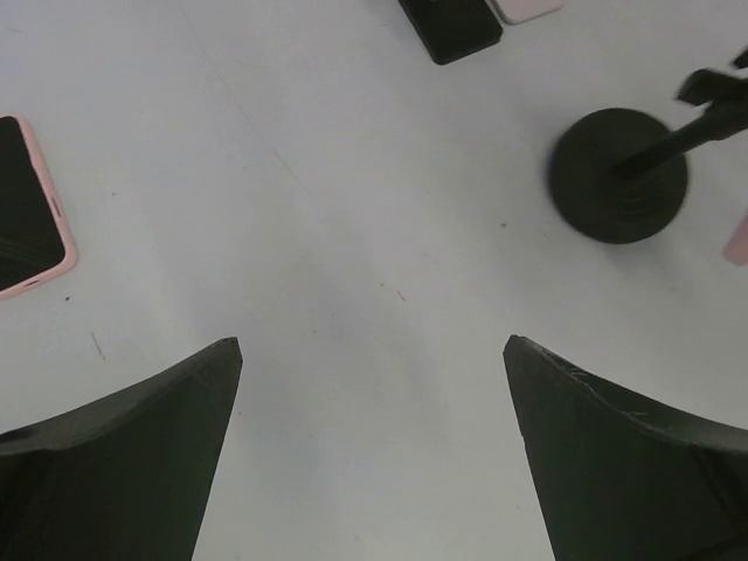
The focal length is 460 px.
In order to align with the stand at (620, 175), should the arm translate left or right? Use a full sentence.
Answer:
The stand at (620, 175) is positioned to the gripper's right.
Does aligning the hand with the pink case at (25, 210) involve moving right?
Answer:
No.
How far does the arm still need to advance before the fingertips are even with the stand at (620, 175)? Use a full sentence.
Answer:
The fingertips would come level with the stand at (620, 175) after a forward move of 22.1 centimeters.
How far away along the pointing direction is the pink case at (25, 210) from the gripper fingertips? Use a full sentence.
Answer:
Measured along the approach axis, the fingertips are short of the pink case at (25, 210) by 20.0 centimeters.
